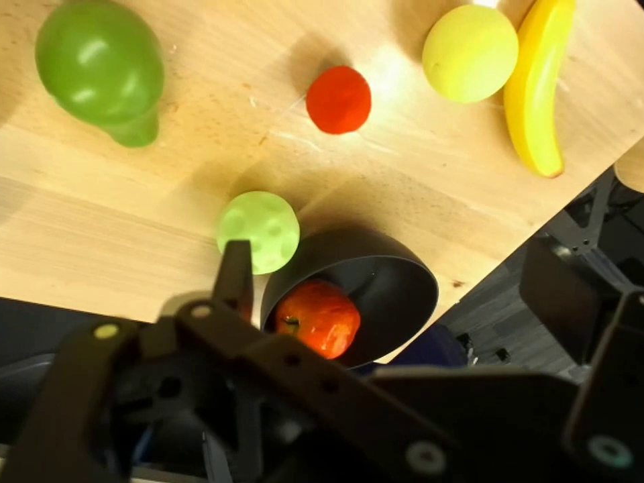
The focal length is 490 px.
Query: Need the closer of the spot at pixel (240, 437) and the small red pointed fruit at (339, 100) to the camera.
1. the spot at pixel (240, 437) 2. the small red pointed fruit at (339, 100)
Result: 1
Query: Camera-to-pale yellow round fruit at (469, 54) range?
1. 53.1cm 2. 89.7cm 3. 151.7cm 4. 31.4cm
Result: 4
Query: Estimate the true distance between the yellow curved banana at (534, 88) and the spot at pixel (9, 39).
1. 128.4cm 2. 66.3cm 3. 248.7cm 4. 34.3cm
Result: 4
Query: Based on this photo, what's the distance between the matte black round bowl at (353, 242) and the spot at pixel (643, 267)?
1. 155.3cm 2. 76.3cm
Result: 1
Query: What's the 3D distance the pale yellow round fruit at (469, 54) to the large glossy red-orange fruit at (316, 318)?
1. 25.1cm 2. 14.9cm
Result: 1
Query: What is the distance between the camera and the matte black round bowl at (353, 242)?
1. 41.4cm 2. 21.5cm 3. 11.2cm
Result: 1
